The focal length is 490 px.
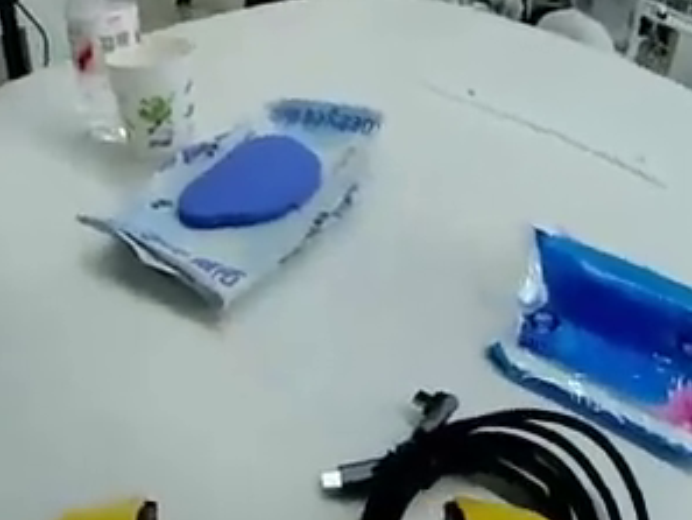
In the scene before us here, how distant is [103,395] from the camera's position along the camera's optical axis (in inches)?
7.53

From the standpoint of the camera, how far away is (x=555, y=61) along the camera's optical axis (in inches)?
27.53

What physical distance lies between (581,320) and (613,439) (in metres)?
0.064

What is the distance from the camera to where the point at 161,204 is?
0.954 feet

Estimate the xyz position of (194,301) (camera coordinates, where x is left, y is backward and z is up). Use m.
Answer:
(0.077, -0.241, -0.021)

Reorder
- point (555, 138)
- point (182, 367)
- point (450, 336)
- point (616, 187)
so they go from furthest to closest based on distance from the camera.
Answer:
point (555, 138)
point (616, 187)
point (450, 336)
point (182, 367)

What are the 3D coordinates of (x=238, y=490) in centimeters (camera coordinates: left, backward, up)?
(3.9, -16.5, -8.5)

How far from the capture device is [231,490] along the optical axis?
165mm

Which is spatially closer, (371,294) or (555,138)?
(371,294)

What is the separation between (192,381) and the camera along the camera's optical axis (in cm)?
20.3

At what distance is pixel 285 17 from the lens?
2.518 feet

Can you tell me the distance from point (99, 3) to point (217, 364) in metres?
0.300

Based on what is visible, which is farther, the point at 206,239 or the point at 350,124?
the point at 350,124

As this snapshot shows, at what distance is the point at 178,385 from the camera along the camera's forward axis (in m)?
0.200

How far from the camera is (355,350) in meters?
0.224

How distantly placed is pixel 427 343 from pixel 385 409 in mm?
44

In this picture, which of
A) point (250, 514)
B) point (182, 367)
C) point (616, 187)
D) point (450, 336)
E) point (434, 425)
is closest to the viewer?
point (250, 514)

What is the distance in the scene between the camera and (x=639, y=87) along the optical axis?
0.683 meters

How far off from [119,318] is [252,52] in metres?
0.467

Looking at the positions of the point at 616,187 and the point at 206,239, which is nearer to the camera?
the point at 206,239

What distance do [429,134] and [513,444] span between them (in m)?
0.301

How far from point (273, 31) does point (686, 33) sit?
2.628 m

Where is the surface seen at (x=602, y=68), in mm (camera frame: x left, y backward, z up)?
(-449, -729, 336)
